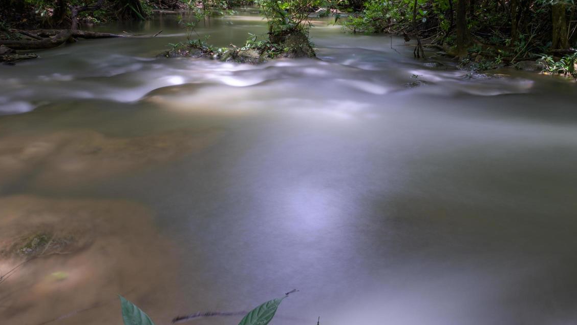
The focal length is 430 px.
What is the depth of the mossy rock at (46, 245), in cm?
246.9
